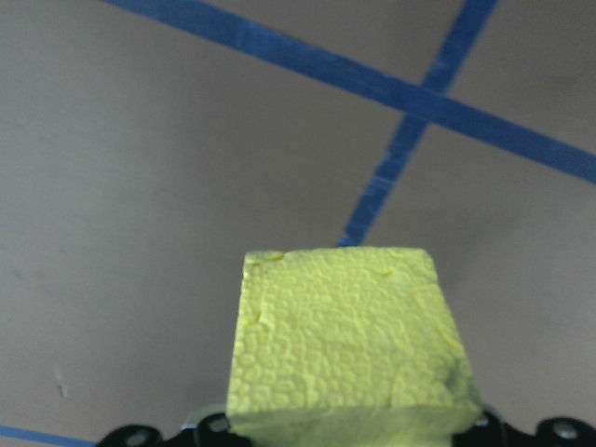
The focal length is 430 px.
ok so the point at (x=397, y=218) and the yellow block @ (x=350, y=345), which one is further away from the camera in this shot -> I think the point at (x=397, y=218).
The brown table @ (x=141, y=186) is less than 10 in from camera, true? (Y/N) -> Y
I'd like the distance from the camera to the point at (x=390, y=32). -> 13.7 cm.
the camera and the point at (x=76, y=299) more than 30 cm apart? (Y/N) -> N
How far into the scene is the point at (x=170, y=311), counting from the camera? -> Depth: 19.5 cm.
